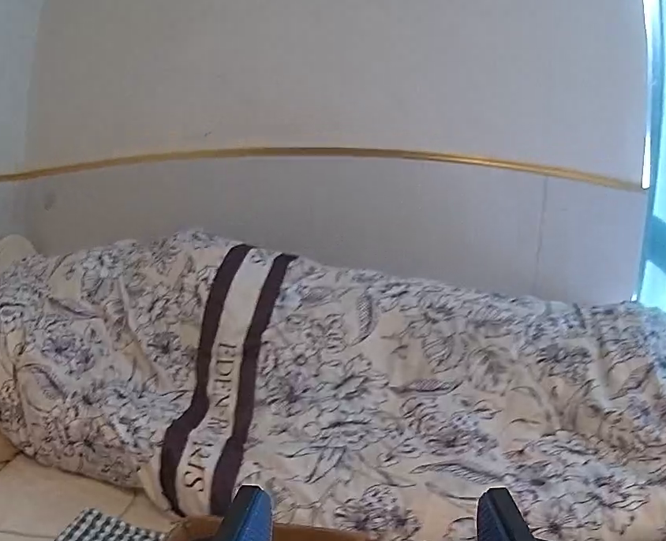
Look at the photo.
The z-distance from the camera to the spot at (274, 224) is 1.41 m.
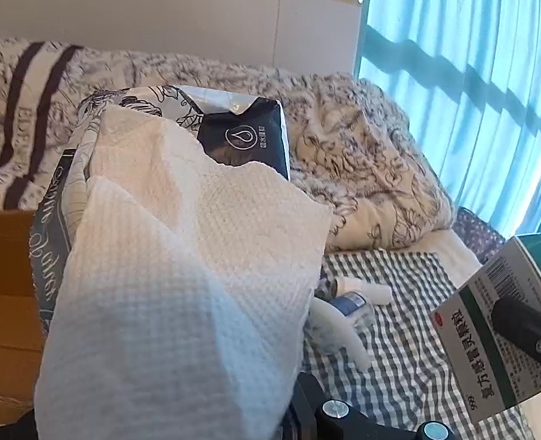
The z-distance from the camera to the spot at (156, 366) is 0.06 m.
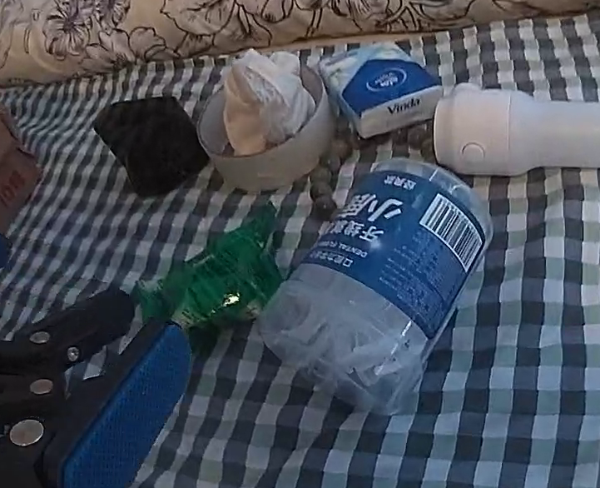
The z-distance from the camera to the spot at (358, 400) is 0.19 m.
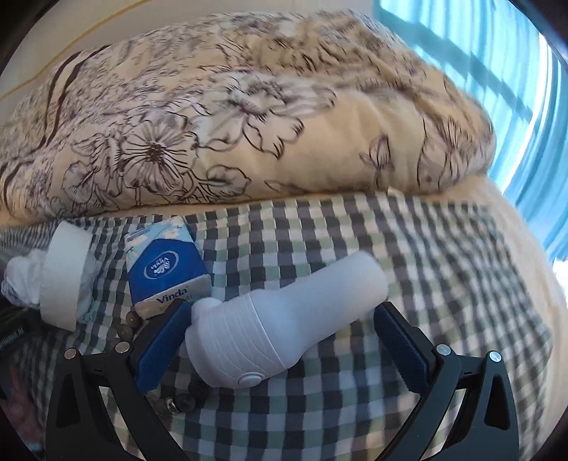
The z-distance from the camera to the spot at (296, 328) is 0.09 m.
